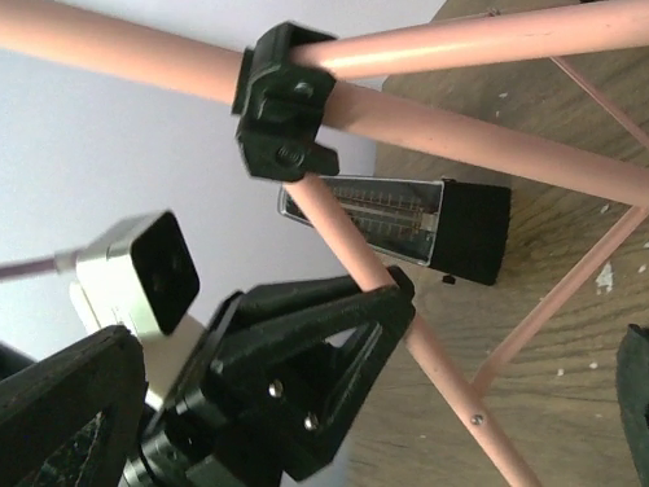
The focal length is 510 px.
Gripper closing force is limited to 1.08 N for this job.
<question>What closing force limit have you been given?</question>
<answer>1.08 N</answer>
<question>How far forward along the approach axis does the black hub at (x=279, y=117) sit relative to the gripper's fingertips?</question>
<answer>0.086 m.</answer>
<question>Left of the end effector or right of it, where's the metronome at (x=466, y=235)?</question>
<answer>Right.</answer>
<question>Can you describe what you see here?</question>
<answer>A black robot gripper is at a frame of pink tubes joined by a black plastic connector, with a metronome-like device with a clear cover behind it on a worn wooden surface.</answer>
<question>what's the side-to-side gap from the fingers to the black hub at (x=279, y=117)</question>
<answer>0.033 m left.</answer>
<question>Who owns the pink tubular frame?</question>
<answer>I can't tell from the image who owns it.</answer>
